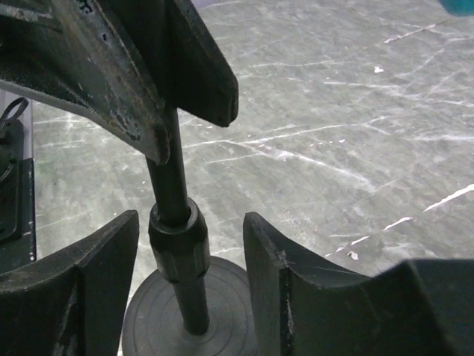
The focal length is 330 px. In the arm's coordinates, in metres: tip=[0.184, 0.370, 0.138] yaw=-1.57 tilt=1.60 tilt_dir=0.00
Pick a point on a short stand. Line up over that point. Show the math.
Short stand: at (188, 321)
Where the gripper would land: (222, 309)
Gap right in the picture ≈ -0.019 m
Gap up in the picture ≈ -0.017 m
Picture right, in the arm's axes = (cos(yaw), sin(yaw)) = (cos(-1.57), sin(-1.57)) = (0.001, -1.000)
Picture up, in the arm's axes = (-sin(yaw), cos(yaw)) = (1.000, 0.001)
Move = gap right × picture right + gap up × picture up = -0.019 × (0.001, -1.000) + (-0.017) × (1.000, 0.001) = (-0.017, 0.019) m
Target = tip + move = (0.184, 0.370) + (-0.017, 0.019) = (0.167, 0.389) m
Length of the move = √((-0.017)² + 0.019²) = 0.025 m
Lined up to begin with (within 0.02 m)? 0.025 ≥ 0.02, so no
